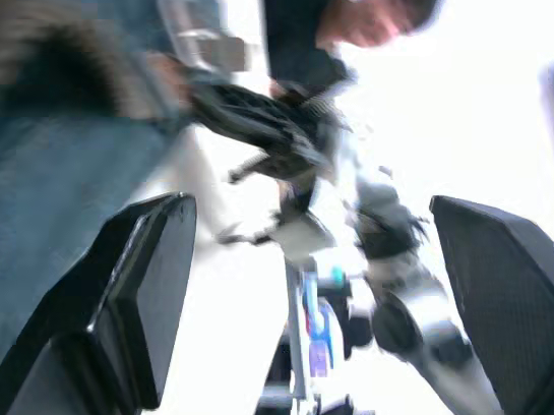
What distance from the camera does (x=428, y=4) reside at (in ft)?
2.898

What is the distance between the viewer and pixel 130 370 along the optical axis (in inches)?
2.58

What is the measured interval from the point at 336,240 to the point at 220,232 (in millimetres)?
133

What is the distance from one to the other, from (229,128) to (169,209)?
0.519 ft

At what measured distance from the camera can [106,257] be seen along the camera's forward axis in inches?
2.56

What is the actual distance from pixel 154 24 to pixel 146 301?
7.86 inches

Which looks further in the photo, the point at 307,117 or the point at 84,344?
the point at 307,117

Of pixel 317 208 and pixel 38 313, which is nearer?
pixel 38 313

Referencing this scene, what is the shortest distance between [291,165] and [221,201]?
4.66 inches

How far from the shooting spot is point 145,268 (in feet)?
0.212

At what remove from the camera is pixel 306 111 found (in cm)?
26.0

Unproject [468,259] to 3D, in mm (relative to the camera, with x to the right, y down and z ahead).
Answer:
(41, 11, 85)

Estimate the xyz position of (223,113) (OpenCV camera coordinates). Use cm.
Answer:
(-3.1, -5.4, 23.0)

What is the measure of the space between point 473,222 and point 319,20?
95.2 cm

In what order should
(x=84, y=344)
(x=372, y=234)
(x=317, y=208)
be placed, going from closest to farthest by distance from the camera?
(x=84, y=344) < (x=317, y=208) < (x=372, y=234)

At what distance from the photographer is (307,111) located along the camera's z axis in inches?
10.26

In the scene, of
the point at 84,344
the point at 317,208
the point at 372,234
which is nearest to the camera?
the point at 84,344

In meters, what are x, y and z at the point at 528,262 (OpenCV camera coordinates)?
(0.042, 0.009, 0.066)

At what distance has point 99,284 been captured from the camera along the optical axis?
60mm

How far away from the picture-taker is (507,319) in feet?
0.231

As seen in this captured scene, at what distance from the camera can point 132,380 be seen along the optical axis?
0.216 ft

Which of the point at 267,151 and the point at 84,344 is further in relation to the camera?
the point at 267,151

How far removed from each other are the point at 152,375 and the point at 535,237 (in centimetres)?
7.1
